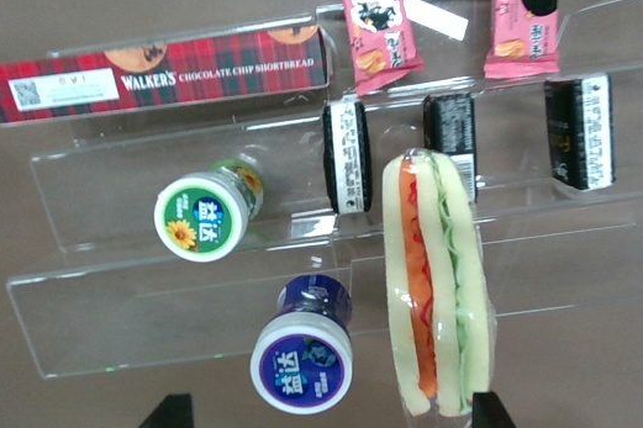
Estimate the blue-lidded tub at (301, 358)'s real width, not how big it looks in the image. I'd say 2.0 inches.
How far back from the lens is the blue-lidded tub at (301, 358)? 9.8 inches or so.
